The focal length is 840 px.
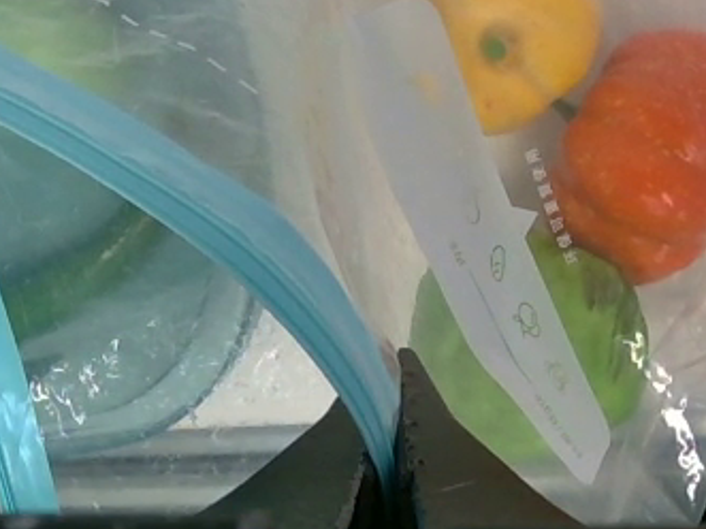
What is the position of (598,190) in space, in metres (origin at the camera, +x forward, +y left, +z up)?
(0.282, -0.084, 0.025)

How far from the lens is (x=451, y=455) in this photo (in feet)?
0.31

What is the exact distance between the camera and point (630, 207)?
278mm

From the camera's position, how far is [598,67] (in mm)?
294

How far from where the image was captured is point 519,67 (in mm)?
292

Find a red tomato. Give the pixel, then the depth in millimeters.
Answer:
[660,152], 275 millimeters

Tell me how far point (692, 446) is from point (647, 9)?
0.565 feet

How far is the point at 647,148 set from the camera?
0.905 feet

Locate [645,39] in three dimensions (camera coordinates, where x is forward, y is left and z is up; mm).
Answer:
(296, -105, 81)

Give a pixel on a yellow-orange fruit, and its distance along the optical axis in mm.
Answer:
(506, 24), 292 mm

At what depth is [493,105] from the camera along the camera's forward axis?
0.960 ft

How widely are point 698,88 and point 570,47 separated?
4.6 centimetres

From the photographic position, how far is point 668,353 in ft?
1.05

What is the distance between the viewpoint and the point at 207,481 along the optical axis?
389mm

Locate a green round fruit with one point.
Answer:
[591, 327]
